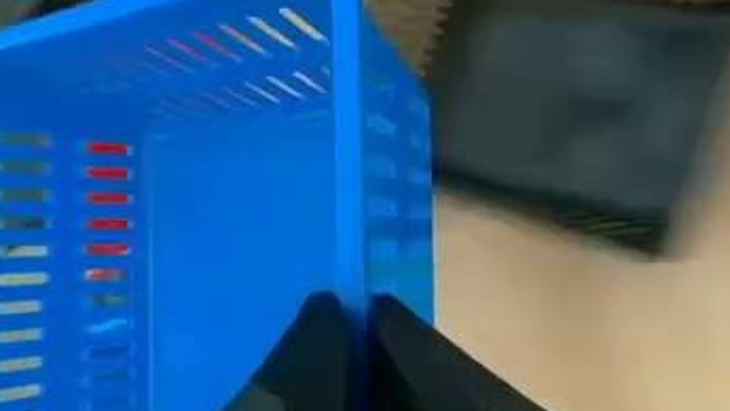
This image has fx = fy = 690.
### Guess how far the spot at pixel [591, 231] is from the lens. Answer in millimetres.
273 mm

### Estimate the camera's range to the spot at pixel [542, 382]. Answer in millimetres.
282 mm

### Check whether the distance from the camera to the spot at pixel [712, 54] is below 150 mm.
Nope

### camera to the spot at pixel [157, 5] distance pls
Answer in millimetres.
123 mm

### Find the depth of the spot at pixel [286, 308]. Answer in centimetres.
17 cm

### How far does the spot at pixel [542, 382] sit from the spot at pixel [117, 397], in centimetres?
17 cm

